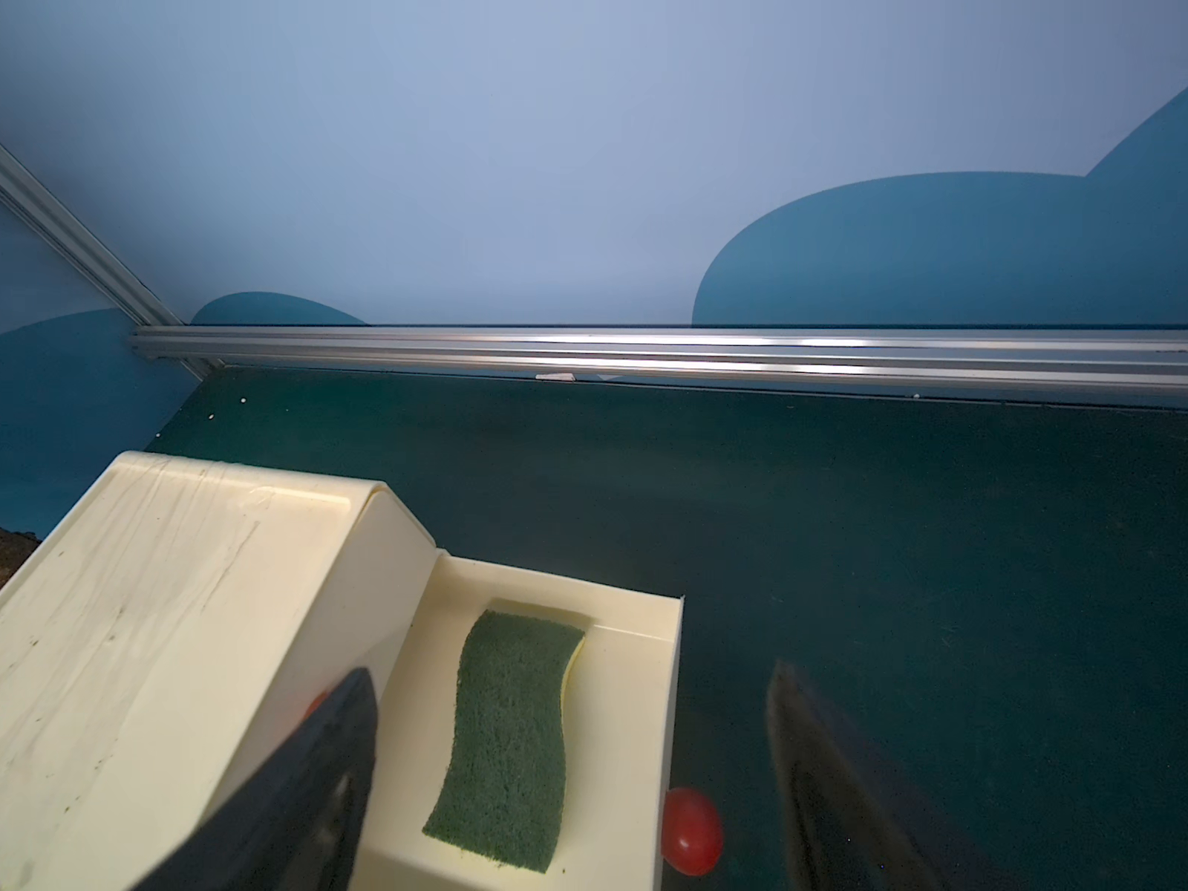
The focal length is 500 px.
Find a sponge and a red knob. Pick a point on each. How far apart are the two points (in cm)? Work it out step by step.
Sponge: at (511, 732), depth ≈ 28.0 cm
Red knob: at (693, 829), depth ≈ 23.0 cm
Gap across the image ≈ 8.9 cm
Depth gap = 28.0 - 23.0 = 5.0 cm
Distance = sqrt(gap across the image^2 + depth gap^2) = sqrt(8.9^2 + 5.0^2) = 10.2 cm
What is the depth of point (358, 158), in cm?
45.2
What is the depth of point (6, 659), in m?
0.245
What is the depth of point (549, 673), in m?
0.295
